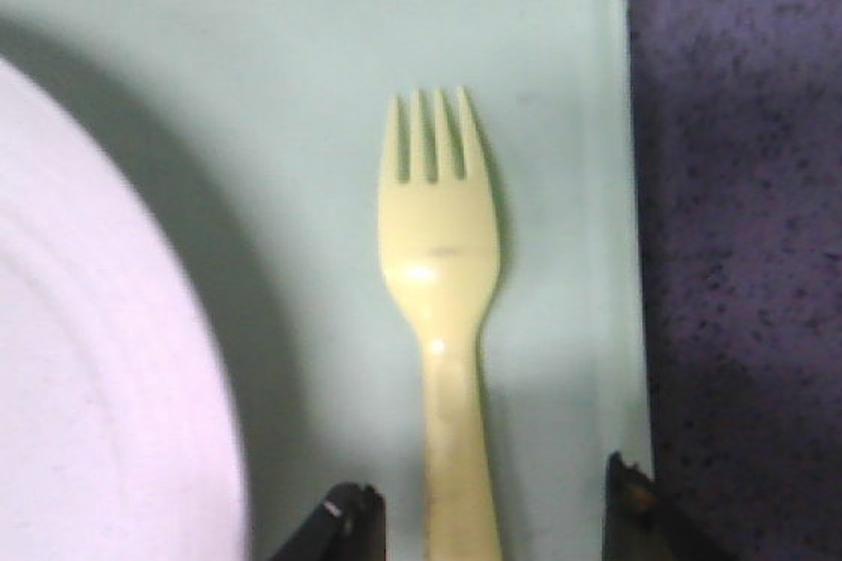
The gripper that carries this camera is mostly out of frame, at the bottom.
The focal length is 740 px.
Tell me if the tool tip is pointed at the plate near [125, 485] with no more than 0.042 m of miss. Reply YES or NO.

NO

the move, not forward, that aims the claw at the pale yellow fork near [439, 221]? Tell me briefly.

I'd say 0.011 m to the left and 0.037 m up.

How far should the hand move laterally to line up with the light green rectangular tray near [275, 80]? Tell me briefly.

I'd say 0.050 m to the left.

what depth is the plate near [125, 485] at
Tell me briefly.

Its depth is about 0.164 m.

